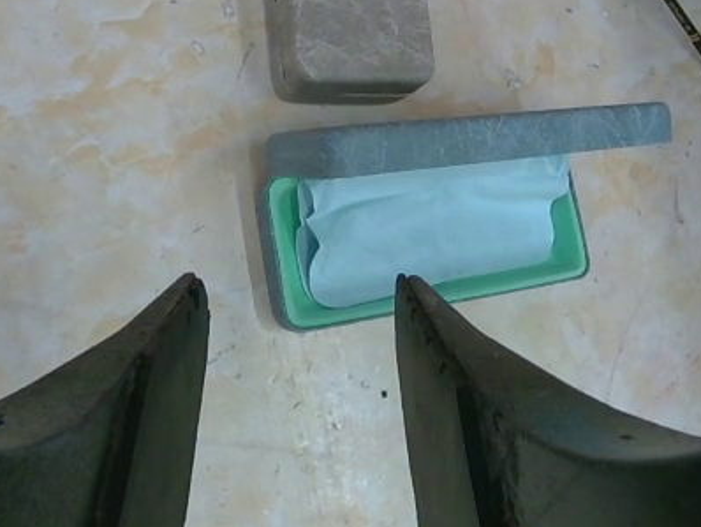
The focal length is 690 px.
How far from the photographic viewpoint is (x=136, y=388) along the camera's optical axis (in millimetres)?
90

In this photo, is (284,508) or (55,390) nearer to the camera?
(55,390)

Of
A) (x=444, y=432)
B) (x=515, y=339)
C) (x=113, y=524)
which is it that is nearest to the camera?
(x=113, y=524)

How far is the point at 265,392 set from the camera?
0.29 metres

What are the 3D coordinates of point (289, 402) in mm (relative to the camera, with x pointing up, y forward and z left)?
(-58, 296, 26)

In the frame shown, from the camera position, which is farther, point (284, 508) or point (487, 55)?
point (487, 55)

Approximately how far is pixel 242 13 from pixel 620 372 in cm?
26.2

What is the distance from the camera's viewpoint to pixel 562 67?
375 millimetres

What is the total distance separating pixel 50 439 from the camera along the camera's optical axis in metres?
0.07

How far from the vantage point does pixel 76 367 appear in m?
0.10

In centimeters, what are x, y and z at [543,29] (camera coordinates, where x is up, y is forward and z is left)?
(12.8, 37.3, -10.5)

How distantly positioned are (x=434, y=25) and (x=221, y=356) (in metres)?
0.20

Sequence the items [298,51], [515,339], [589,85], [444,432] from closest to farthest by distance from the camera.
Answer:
[444,432]
[298,51]
[515,339]
[589,85]

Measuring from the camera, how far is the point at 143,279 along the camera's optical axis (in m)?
0.28

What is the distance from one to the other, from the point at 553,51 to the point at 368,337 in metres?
0.19

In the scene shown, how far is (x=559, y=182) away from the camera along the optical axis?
33.4cm

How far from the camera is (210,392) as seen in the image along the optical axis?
0.927 ft

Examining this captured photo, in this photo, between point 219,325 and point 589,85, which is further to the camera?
point 589,85

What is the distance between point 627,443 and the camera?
0.07 meters

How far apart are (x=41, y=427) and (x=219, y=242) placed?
0.22 meters

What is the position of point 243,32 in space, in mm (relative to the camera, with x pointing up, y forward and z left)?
(104, 301, 48)

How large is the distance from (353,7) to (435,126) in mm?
82

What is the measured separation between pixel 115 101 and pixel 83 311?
0.09 meters
